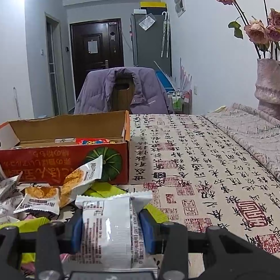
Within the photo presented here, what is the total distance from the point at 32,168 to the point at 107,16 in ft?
16.209

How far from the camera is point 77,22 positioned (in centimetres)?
425.8

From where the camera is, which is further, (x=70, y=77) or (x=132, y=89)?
(x=70, y=77)

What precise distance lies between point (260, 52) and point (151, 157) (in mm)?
569

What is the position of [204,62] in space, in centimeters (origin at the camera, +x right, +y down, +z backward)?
(55.7, -65.9, -165.0)

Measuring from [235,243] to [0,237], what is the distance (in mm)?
98

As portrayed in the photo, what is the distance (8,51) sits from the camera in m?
2.379

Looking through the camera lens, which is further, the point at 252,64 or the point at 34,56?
the point at 34,56

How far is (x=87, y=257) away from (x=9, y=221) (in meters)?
0.169

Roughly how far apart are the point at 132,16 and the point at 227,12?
2.127 m

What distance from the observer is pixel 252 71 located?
0.941 m

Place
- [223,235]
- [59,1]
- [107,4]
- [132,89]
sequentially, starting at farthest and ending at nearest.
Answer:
1. [107,4]
2. [59,1]
3. [132,89]
4. [223,235]

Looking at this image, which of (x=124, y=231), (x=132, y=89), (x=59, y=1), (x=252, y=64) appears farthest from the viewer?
(x=59, y=1)

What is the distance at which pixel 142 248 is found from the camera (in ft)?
0.322

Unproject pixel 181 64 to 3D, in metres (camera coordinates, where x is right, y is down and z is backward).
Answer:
(0.523, -0.920, -2.439)

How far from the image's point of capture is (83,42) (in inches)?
175.75

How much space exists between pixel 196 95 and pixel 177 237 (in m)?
2.037

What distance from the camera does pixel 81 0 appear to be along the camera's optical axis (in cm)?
388.8

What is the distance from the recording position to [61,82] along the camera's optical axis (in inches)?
157.03

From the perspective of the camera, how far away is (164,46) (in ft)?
9.783

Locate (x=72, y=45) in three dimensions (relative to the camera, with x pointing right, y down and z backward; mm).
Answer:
(-1506, -2281, -4456)

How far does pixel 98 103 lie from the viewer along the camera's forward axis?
1.290 metres

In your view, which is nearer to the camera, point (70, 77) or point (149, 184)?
point (149, 184)
